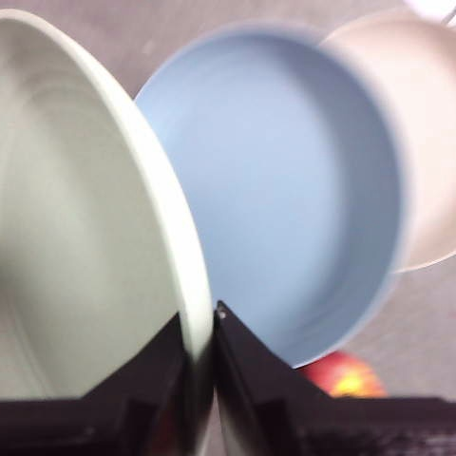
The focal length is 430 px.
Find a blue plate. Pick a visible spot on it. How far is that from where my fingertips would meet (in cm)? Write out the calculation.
Where the fingertips would meet: pixel (204, 315), depth ≈ 13.3 cm
Blue plate: pixel (278, 144), depth ≈ 25.9 cm
Forward = object depth - fingertip depth = 25.9 - 13.3 = 12.6 cm
Right of the fingertips ≈ 4.5 cm
Down from the fingertips ≈ -7.7 cm
Distance = sqrt(forward^2 + right^2 + down^2) = sqrt(12.6^2 + 4.5^2 + (-7.7)^2) = 15.4 cm
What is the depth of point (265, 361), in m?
0.092
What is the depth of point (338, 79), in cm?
22.8
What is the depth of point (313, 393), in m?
0.079
